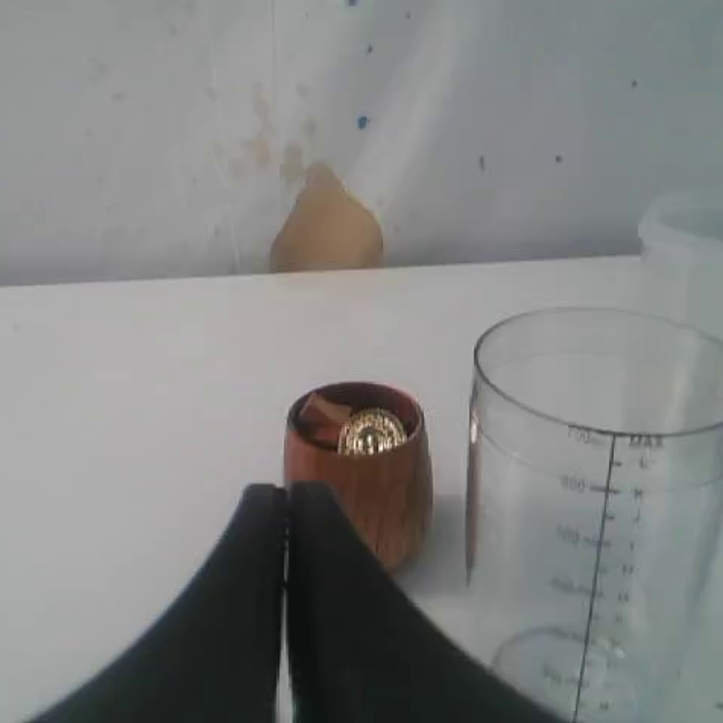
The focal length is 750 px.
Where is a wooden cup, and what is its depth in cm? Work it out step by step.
Position in the image: (356, 474)
Endpoints: (301, 398), (431, 510)
Span in pixels = sqrt((431 - 301)^2 + (510 - 398)^2) = 172 px
True span: about 8.4 cm
Depth = focal length * true span / span in pixels = 750 * 8.4 / 172 = 36.6 cm
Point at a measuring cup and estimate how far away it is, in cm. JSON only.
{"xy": [606, 497], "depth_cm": 23.5}
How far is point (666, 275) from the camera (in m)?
0.404
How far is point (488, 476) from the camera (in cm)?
27.3
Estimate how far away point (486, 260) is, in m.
0.761
